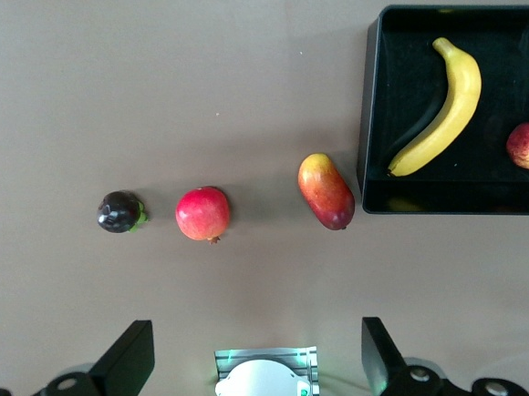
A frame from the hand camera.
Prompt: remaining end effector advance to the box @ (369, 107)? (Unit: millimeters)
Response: 262 mm

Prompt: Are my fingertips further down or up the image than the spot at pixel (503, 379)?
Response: up

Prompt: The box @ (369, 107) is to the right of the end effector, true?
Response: yes

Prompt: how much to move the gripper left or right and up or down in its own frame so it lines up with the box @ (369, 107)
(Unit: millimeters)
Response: right: 112 mm / up: 140 mm

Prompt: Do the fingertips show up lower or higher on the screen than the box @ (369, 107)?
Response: lower

